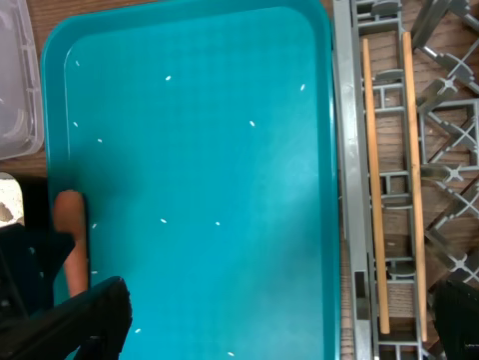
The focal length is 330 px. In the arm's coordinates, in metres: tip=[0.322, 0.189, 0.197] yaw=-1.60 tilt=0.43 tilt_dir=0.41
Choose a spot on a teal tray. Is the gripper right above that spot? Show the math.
Teal tray: pixel (189, 100)
Where the gripper would land: (326, 209)
Gap right in the picture ≈ -0.134 m
Gap up in the picture ≈ 0.101 m
Picture right, in the arm's axes = (cos(yaw), sin(yaw)) = (cos(-1.60), sin(-1.60)) = (-0.029, -1.000)
Picture up, in the arm's axes = (-sin(yaw), cos(yaw)) = (1.000, -0.029)
Move = gap right · picture right + gap up · picture up = -0.134 · (-0.029, -1.000) + 0.101 · (1.000, -0.029) = (0.105, 0.131) m
New position = tip + move = (0.322, 0.189) + (0.105, 0.131) = (0.427, 0.320) m
Distance to move = √(0.105² + 0.131²) = 0.168 m
Lined up (within 0.02 m)? 0.168 ≥ 0.02, so no
